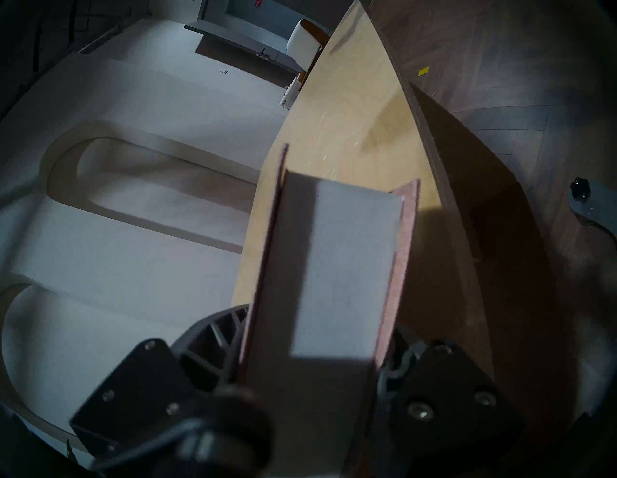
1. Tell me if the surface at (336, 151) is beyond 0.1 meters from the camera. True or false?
true
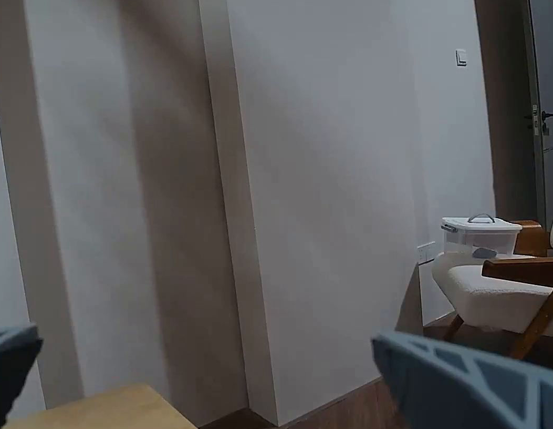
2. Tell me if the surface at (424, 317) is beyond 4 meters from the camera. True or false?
false
